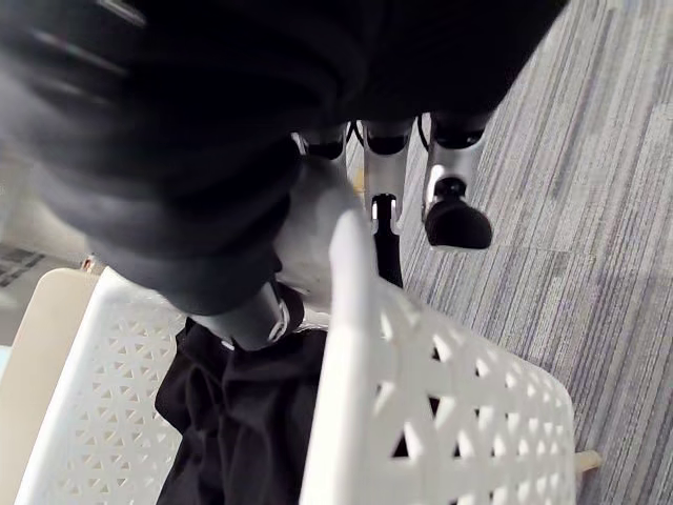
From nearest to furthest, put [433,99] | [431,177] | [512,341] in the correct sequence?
1. [433,99]
2. [431,177]
3. [512,341]

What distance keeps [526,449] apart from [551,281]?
0.552 metres

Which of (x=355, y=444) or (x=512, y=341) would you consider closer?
(x=355, y=444)

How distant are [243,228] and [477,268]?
68.7 centimetres

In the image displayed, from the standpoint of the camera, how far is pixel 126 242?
6.5 centimetres

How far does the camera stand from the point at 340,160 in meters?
0.156

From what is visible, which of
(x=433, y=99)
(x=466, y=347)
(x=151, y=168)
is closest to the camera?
(x=151, y=168)

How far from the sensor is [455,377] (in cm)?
9.7

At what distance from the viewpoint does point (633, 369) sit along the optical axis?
1.526ft

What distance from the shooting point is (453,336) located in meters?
0.101

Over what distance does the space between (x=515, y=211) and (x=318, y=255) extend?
68.4cm

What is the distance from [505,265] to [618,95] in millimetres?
355

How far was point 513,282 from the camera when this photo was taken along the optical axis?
0.618m

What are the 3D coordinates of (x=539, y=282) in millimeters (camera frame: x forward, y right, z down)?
(588, 387, 25)

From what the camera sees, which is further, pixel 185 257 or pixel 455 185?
pixel 455 185

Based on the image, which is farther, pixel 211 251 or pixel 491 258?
pixel 491 258

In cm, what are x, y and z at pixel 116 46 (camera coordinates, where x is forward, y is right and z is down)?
(4.3, -2.6, -2.8)

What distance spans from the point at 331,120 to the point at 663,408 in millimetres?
615

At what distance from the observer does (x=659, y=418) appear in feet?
1.412

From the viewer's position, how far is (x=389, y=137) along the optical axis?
131 mm

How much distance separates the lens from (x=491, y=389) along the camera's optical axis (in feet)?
0.372

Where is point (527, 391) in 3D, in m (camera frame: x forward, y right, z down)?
(0.138, 0.086, 0.051)

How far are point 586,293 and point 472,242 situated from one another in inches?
21.42
